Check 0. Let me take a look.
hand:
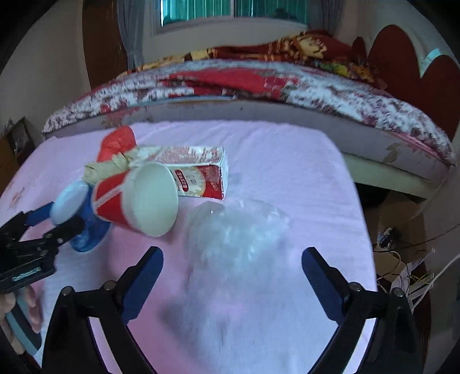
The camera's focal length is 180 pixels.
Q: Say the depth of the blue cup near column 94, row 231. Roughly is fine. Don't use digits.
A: One hundred fifty-three millimetres
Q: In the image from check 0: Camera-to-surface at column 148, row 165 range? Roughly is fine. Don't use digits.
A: One hundred forty millimetres
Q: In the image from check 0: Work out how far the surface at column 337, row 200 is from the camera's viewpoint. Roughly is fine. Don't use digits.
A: One hundred ninety-two millimetres
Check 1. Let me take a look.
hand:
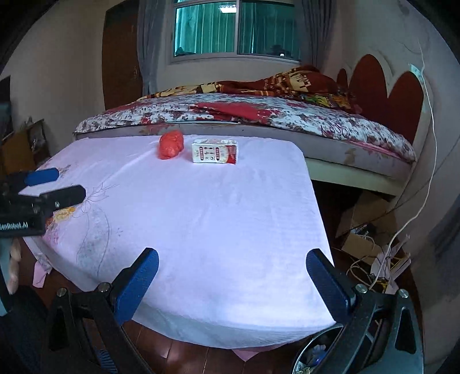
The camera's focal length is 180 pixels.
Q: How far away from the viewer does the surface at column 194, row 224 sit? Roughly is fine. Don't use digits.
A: Two hundred sixty-three millimetres
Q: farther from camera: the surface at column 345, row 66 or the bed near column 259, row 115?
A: The surface at column 345, row 66
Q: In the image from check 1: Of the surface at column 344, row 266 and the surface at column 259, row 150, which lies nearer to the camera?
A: The surface at column 259, row 150
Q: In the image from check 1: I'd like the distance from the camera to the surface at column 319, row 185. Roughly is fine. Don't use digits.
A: One thousand one hundred thirty-one millimetres
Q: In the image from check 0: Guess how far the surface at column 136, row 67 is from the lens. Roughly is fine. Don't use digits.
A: One thousand three hundred ten millimetres
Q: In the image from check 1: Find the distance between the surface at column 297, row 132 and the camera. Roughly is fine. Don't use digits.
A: Five hundred eighty-six millimetres
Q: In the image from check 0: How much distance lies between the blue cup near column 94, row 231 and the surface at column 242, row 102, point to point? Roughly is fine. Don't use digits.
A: Three hundred sixty-eight millimetres
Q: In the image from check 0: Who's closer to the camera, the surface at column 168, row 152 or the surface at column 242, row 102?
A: The surface at column 168, row 152
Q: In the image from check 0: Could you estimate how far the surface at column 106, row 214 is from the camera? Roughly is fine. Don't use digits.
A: One hundred forty-four millimetres
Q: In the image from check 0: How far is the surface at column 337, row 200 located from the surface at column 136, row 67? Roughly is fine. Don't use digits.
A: Two thousand one hundred fifty millimetres
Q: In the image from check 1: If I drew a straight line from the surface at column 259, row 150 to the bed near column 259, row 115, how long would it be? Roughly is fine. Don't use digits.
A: Two hundred nine millimetres
